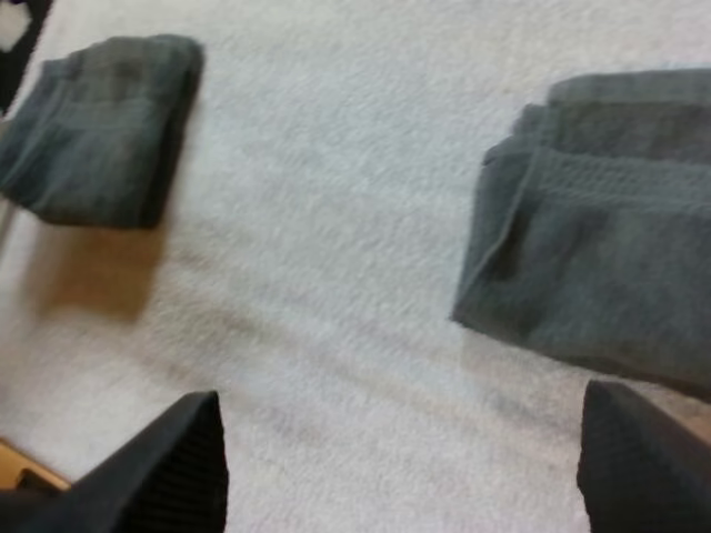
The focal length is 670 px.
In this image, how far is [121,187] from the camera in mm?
507

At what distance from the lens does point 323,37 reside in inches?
20.36

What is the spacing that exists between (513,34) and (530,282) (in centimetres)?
16.7

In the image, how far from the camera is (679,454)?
86 millimetres

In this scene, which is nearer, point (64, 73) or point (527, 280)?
point (527, 280)

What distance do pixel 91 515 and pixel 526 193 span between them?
1.204 ft

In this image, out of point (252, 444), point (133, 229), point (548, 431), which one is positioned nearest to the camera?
point (548, 431)

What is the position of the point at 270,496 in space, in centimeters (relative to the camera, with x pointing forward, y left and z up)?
(44.8, 6.1, -14.5)

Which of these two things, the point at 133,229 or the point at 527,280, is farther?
the point at 133,229

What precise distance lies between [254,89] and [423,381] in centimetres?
27.5

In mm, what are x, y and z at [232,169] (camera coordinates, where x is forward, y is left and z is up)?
(530, 102, 84)

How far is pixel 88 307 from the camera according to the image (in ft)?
1.876

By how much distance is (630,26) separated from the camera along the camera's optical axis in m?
0.407

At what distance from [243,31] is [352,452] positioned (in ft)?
1.151

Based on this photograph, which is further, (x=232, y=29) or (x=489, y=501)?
(x=232, y=29)

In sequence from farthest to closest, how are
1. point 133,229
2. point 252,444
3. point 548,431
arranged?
point 133,229 → point 252,444 → point 548,431

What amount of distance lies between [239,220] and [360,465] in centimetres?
20.7

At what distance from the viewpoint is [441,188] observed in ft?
1.447

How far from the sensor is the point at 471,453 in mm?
392

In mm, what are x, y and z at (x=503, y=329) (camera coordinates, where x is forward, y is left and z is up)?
(396, -82, -31)

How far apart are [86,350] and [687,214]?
457mm

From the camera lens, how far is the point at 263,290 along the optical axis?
1.605 ft

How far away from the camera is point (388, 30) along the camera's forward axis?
1.608 feet
